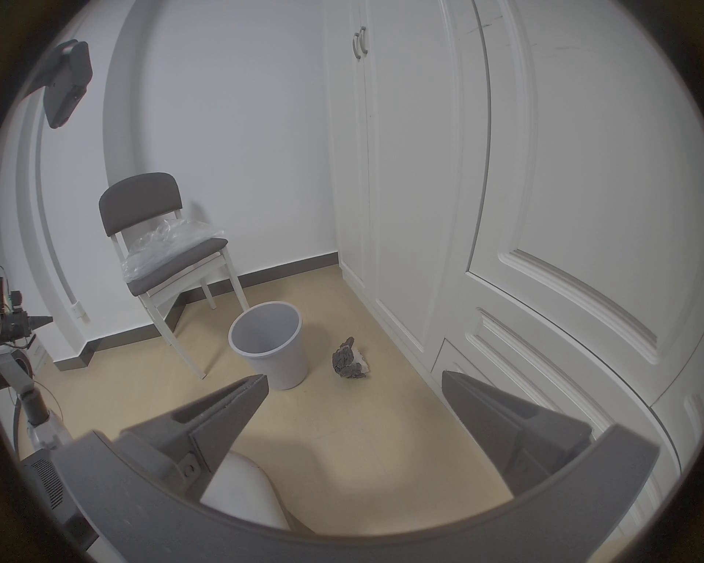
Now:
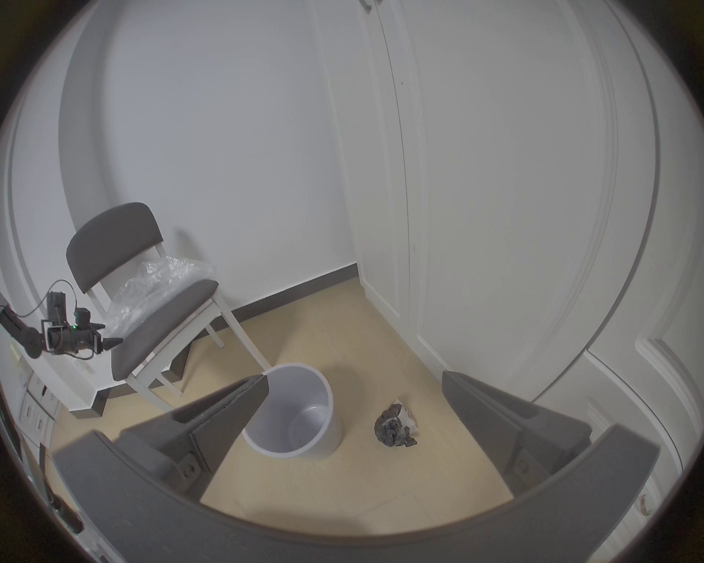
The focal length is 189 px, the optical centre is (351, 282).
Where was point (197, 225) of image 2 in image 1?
[211, 201]
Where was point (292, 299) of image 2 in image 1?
[280, 275]
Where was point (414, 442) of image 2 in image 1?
[363, 375]
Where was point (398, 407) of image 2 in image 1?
[351, 340]
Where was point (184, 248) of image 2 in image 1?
[198, 218]
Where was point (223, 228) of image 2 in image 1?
[232, 206]
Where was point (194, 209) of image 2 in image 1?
[211, 187]
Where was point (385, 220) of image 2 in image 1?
[356, 208]
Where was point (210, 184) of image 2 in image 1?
[227, 170]
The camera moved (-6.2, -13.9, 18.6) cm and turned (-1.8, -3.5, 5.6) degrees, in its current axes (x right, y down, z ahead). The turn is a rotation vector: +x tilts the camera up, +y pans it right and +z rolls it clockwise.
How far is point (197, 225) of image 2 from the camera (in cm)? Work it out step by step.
In image 1: (211, 201)
Lens distortion: too large to triangulate
Depth ≈ 69.2 cm
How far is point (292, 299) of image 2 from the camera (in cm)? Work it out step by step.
In image 1: (280, 275)
Lens distortion: small
Without the rotation = (280, 275) rotated by (1.8, 3.5, -5.6) degrees = (292, 276)
Shift in y = 276 - 299 = -23 px
Pixels from centre = 276 - 282 = -6 px
Depth = (focal length * move down - pixels from centre * move ahead) / shift = (189 * (-13.9) - (-6) * 18.6) / (-23) = (-2627.1 - (-111.6)) / (-23) = -2515.5 / (-23) = 109.4 cm
